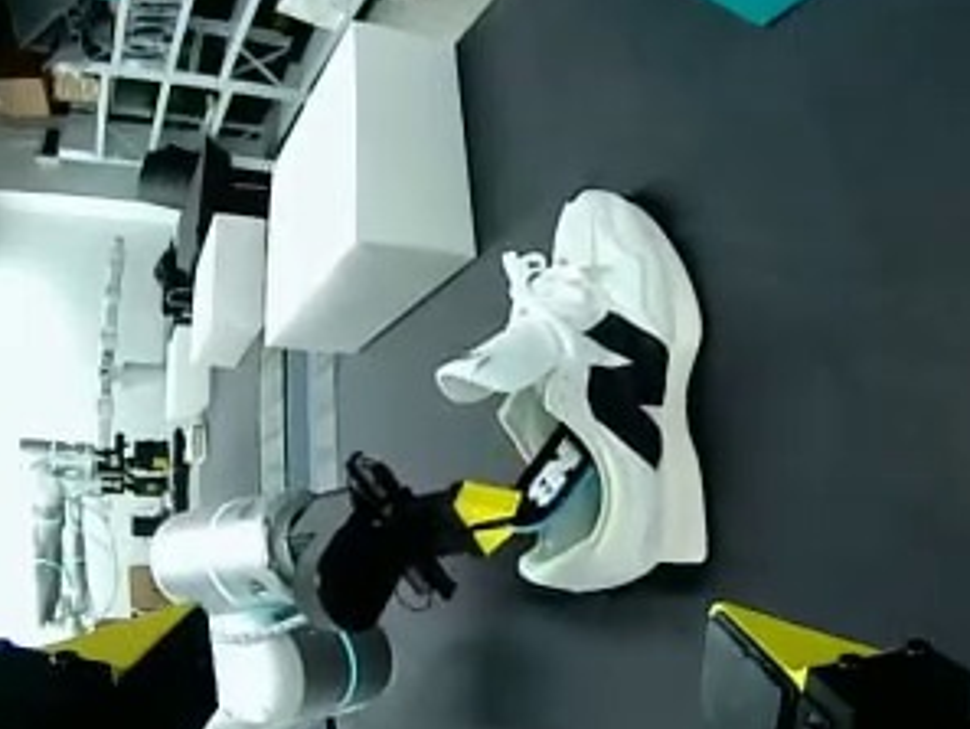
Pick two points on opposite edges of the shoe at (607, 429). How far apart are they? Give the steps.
Real size ≈ 23.3 cm
Opposite edges: (530, 256), (666, 561)
Size in the image = √((666 - 530)² + (561 - 256)²) = 334 px
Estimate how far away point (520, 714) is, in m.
0.604
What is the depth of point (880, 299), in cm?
33.1
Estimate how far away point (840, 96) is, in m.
0.351
